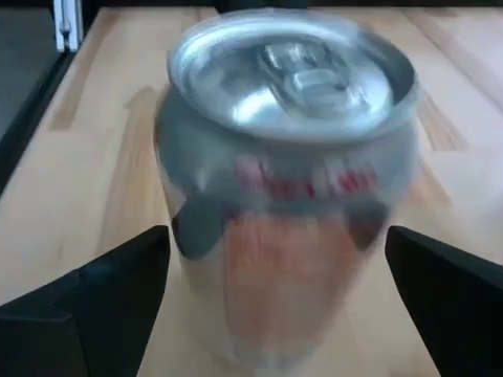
(1) Give the end-effector-frame move to the can @ (282, 157), all three parts. (Unit: centimetres) Roughly is fine. Spell it out.
Solution: zero centimetres left; four centimetres up; three centimetres back
